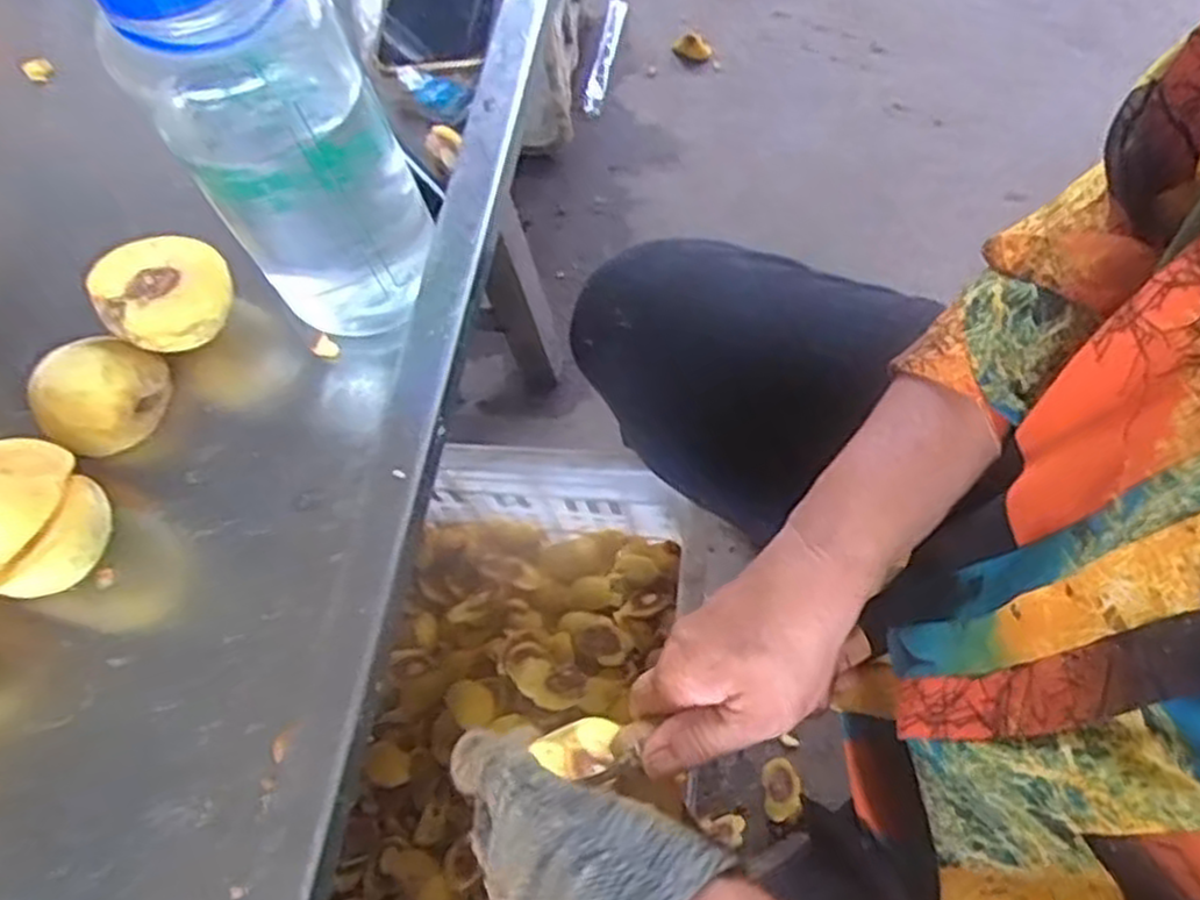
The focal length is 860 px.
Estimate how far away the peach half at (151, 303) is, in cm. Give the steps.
Opposite edges: (85, 290), (235, 290)
True size ≈ 8.2 cm
Size in the image = 235 - 85 = 150 px
Distance from the camera = focal length · true size / size in the image = 860 · 8.2 / 150 = 47.0 cm
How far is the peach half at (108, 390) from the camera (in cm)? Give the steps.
Opposite edges: (26, 392), (173, 392)
True size ≈ 7.8 cm
Size in the image = 173 - 26 = 147 px
Distance from the camera = focal length · true size / size in the image = 860 · 7.8 / 147 = 45.6 cm
